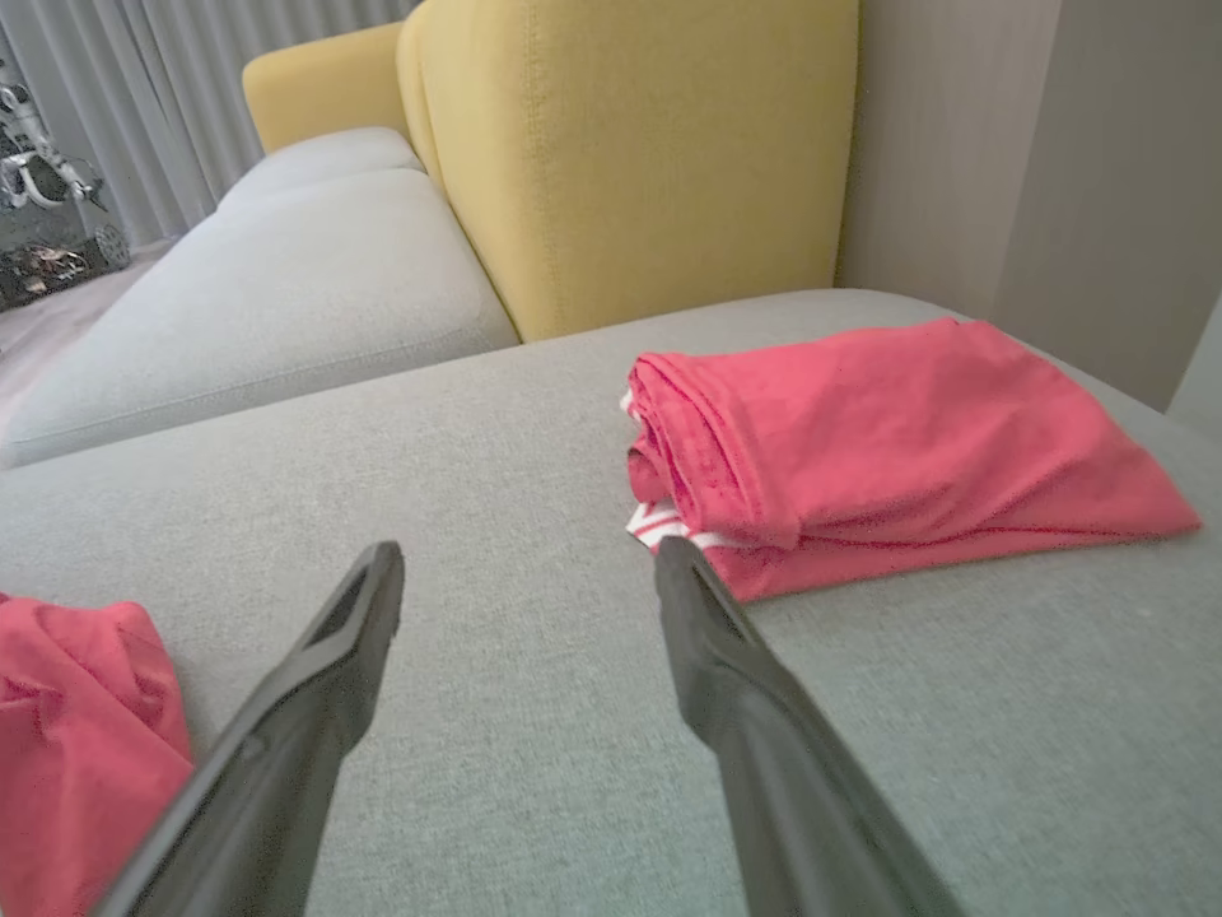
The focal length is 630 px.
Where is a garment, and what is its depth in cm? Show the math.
Location: (878, 450)
Edge pixels: (631, 485), (1117, 427)
Size in pixels = √((1117 − 631)² + (485 − 427)²) = 489 px
Real size ≈ 19.8 cm
Distance from the camera = focal length × real size / size in pixels = 630 × 19.8 / 489 = 25.5 cm
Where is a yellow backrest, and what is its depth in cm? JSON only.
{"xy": [635, 142], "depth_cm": 50.5}
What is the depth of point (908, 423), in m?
0.249
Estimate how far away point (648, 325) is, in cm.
47.5
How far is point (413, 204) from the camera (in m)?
1.075
